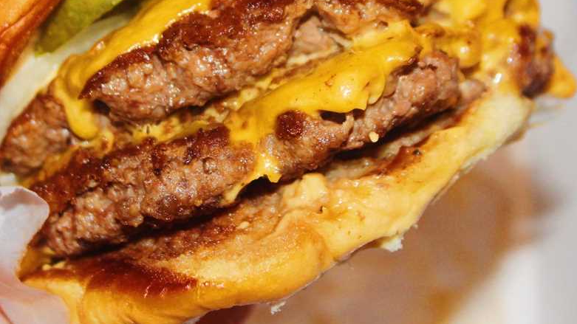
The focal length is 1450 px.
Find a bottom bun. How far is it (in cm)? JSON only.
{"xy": [274, 233], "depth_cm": 28.2}
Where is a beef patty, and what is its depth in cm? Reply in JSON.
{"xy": [223, 162], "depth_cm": 28.6}
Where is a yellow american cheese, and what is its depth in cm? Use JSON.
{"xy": [366, 66], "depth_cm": 28.3}
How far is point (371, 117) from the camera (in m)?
0.289
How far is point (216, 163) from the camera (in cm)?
28.6
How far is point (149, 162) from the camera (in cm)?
29.4
